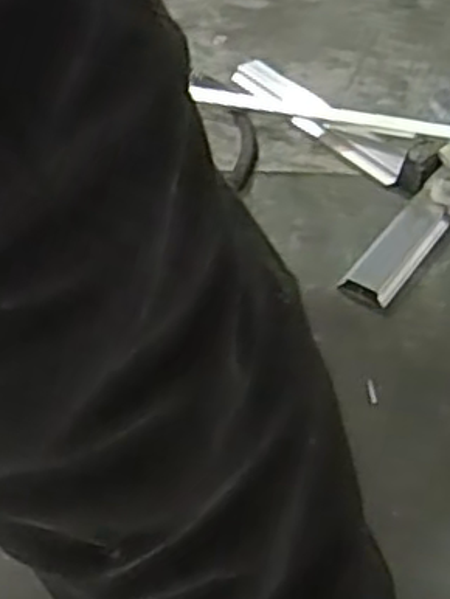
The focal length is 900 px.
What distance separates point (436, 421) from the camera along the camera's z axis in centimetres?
132.5

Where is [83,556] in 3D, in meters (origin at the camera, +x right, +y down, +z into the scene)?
(-0.033, 0.059, 0.205)

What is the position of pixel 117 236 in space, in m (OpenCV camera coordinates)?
(-0.019, -0.011, 0.158)

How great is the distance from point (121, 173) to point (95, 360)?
34 millimetres

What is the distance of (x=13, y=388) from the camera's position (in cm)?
16.6

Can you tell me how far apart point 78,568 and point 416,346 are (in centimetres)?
126.8

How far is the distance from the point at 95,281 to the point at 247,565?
0.096 m

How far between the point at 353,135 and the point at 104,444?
1664 millimetres

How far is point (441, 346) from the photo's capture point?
1.437 metres

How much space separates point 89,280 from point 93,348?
0.014 meters

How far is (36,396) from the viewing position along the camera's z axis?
167mm

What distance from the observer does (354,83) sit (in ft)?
6.636

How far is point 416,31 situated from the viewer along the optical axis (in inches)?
87.02

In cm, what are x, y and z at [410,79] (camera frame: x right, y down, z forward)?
(41.9, -49.5, 205.0)

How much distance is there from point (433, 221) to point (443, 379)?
374mm

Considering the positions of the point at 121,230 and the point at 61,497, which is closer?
the point at 121,230

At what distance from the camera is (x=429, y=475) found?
4.113 ft

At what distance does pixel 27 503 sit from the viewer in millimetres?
190

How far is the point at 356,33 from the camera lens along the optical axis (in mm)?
2214

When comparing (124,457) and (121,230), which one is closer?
(121,230)
